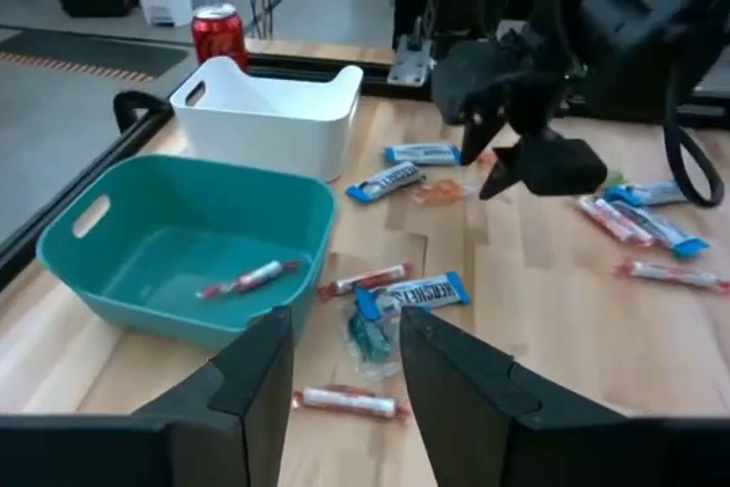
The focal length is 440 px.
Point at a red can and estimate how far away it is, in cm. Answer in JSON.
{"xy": [218, 26], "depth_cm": 53.7}
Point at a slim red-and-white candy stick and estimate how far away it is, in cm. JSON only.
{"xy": [633, 268], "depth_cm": 37.7}
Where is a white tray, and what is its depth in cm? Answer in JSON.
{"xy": [264, 122], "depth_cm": 43.8}
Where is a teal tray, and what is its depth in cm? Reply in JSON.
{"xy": [203, 218], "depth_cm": 41.6}
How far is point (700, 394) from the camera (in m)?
0.30
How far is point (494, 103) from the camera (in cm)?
32.4
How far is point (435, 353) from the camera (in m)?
0.08
